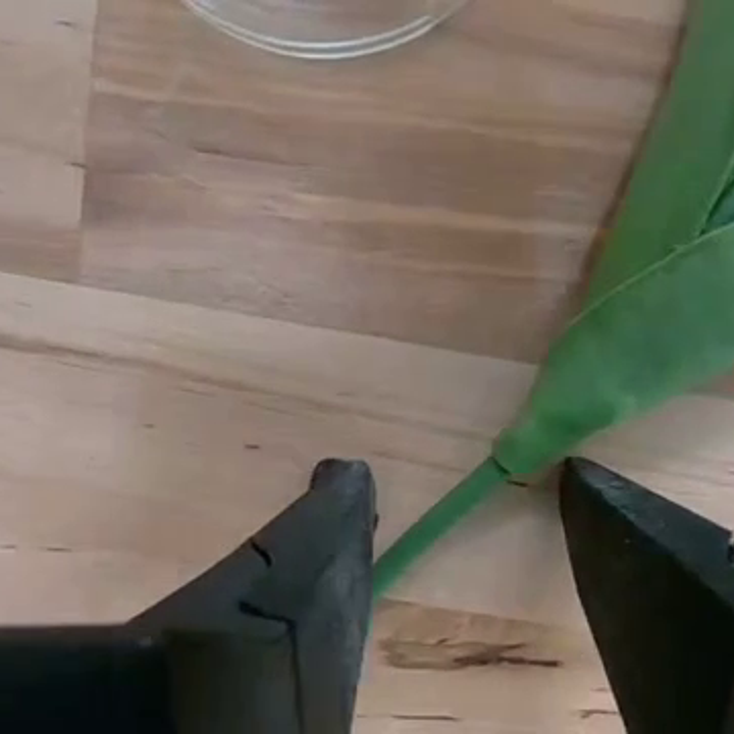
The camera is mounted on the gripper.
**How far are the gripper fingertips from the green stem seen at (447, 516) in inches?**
0.8 inches

